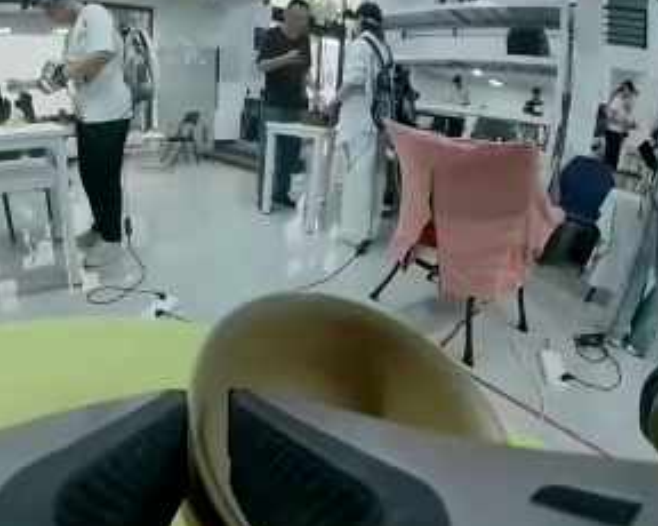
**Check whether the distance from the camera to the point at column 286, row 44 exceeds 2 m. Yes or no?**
yes

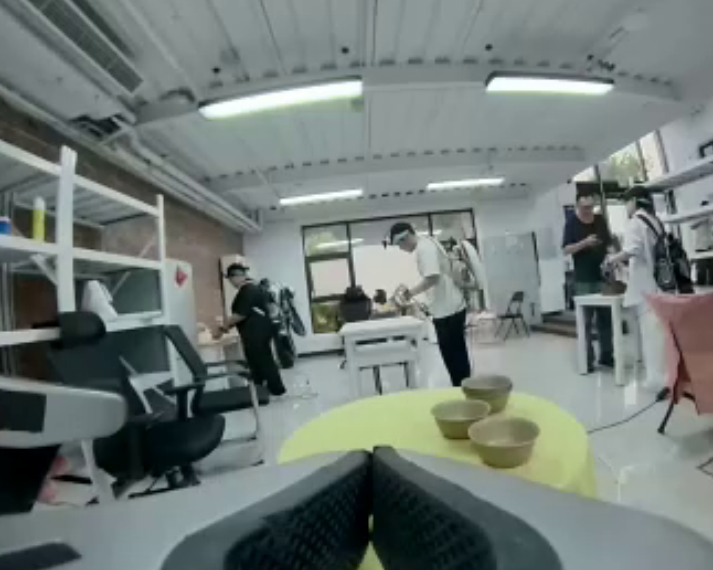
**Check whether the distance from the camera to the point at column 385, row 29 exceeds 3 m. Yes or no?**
no

